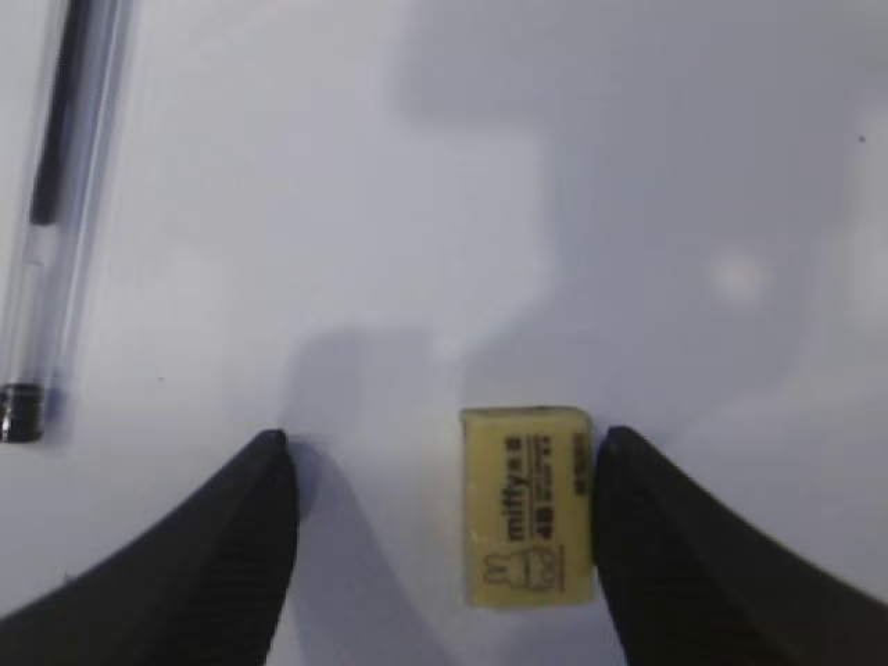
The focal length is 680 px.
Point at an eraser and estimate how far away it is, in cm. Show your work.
Pixel: (527, 504)
Opposite edges: (464, 508), (590, 506)
Apparent size = √((590 − 464)² + (508 − 506)²) = 126 px
Real size ≈ 2.1 cm
Depth = focal length × real size / apparent size = 680 × 2.1 / 126 = 11.3 cm
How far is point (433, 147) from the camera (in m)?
0.12
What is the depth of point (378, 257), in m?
0.12
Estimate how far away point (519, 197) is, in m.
0.12
